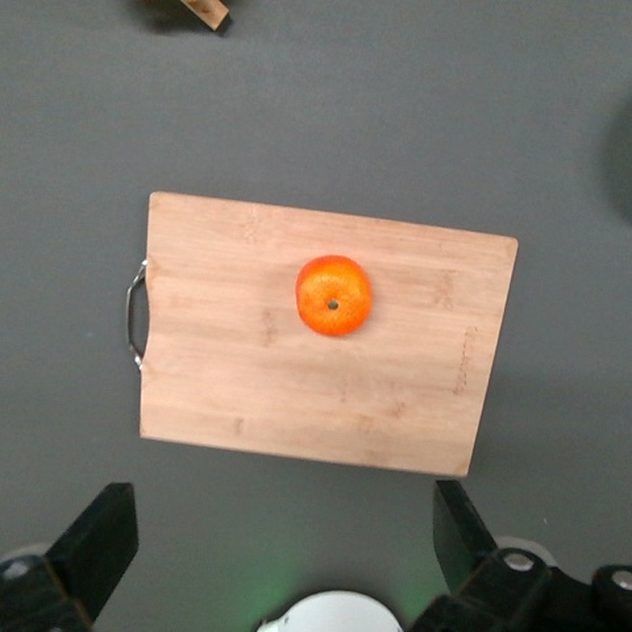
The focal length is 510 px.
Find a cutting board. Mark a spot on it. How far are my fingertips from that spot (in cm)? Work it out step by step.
Where the fingertips would meet: at (286, 514), depth ~ 16.4 cm
Cutting board: at (237, 375), depth ~ 48.5 cm
Ahead = object depth - fingertip depth = 48.5 - 16.4 = 32.1 cm
Right of the fingertips ~ -6.7 cm
Down from the fingertips ~ -1.1 cm
Distance = sqrt(ahead**2 + right**2 + down**2) = sqrt(32.1**2 + (-6.7)**2 + (-1.1)**2) = 32.8 cm
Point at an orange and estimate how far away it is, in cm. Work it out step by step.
Location: (333, 292)
Opposite edges: (333, 254), (333, 335)
Size in pixels = 335 - 254 = 81 px
Actual size ~ 6.8 cm
Depth = focal length * actual size / size in pixels = 510 * 6.8 / 81 = 42.8 cm
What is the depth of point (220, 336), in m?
0.47
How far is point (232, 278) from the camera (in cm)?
46.2
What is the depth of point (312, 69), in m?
0.43
